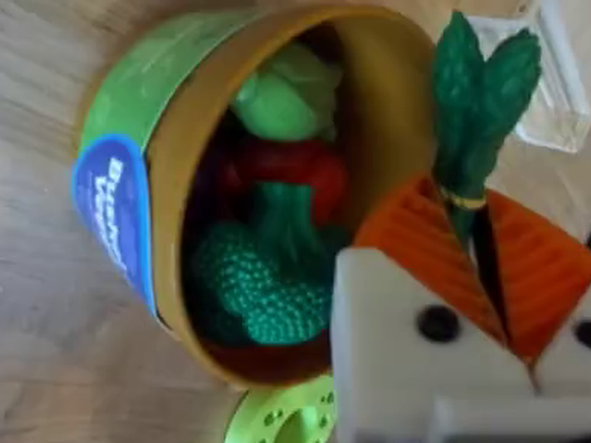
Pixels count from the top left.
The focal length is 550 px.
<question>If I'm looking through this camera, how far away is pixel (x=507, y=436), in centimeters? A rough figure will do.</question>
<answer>8</answer>
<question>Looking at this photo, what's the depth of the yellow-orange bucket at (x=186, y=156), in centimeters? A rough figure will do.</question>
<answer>15</answer>
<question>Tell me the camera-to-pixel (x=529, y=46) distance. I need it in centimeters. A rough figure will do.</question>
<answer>15</answer>
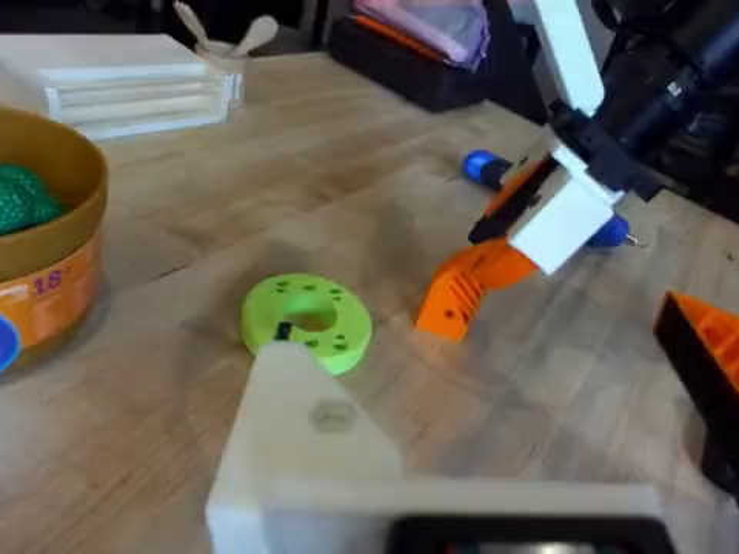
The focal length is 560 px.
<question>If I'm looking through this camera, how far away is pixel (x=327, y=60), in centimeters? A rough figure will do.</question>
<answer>92</answer>
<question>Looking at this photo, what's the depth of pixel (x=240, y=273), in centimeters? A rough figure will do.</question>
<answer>44</answer>
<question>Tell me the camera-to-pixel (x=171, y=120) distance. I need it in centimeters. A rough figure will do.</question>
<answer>60</answer>
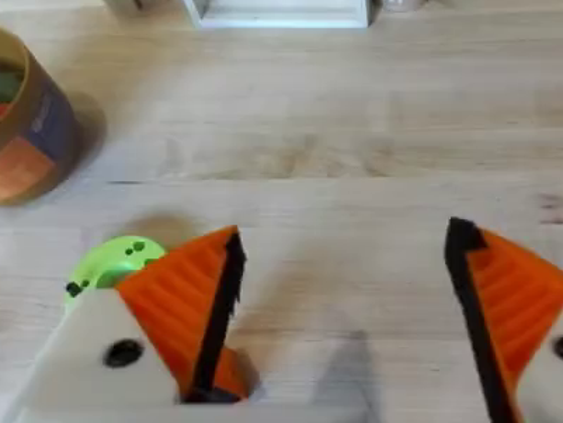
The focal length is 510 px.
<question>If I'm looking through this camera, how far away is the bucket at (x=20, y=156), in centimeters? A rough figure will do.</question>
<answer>45</answer>
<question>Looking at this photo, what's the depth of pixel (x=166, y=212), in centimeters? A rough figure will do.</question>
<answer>47</answer>
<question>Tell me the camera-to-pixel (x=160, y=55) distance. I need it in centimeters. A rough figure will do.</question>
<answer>56</answer>
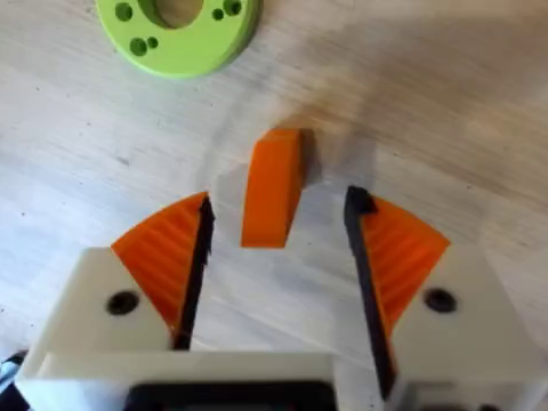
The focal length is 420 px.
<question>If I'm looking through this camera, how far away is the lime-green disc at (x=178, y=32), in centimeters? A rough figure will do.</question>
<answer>24</answer>
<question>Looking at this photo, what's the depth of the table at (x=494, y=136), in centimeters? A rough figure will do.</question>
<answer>25</answer>
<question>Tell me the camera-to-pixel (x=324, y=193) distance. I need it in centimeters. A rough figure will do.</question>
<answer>27</answer>
